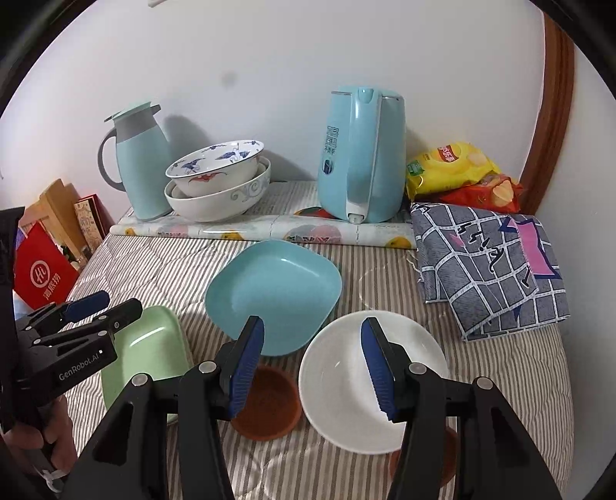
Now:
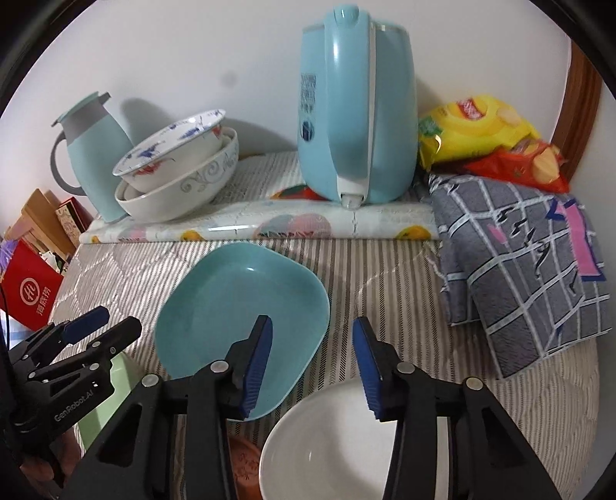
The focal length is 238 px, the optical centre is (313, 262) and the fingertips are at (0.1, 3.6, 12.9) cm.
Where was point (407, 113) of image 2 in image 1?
[398, 159]
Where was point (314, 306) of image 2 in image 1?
[330, 283]
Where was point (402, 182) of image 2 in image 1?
[392, 208]
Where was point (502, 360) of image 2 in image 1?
[466, 328]
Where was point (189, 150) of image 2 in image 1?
[238, 169]
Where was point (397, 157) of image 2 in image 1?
[389, 190]
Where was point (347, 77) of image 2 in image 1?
[363, 134]
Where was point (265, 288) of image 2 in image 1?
[294, 273]
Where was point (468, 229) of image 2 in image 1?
[435, 235]
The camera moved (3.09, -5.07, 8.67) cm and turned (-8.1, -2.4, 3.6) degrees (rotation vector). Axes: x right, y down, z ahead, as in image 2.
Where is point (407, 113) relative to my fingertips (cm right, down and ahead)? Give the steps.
Same point in image 1: (398, 159)
Lens distortion: too large to triangulate
Depth ≈ 18.5 cm
Right of the camera ≈ 9.2 cm
Down from the camera ≈ -14.5 cm
From the fingertips = (right, down, depth) - fingertips = (9.2, -14.5, 18.5) - (0.1, 3.6, 12.9) = (9.1, -18.1, 5.6) cm
Would closing now pinch that exact spot? no
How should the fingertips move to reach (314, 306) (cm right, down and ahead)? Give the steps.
Same point in image 1: (330, 283)
Lens distortion: small
Without the rotation = (330, 283) rotated by (8.1, 2.4, -3.6) degrees = (340, 248)
Shift in y = 248 - 306 = -58 px
Pixels from centre = 248 - 262 = -14 px
Depth = (focal length · move down - pixels from centre · move ahead) / shift = (238 · (-5.07) - (-14) · 8.67) / (-58) = (-1206.66 - (-121.38)) / (-58) = -1085.28 / (-58) = 18.7 cm
Right of the camera = (x - centre x) · depth / focal length = (314 - 313) · 18.7 / 238 = 0.1 cm
Down from the camera = (y - centre y) · depth / focal length = (306 - 262) · 18.7 / 238 = 3.5 cm
From the fingertips = (right, down, depth) - fingertips = (0.1, 3.5, 18.7) - (0.1, 3.6, 12.9) = (0.0, -0.1, 5.8) cm
Would closing now pinch that exact spot? no
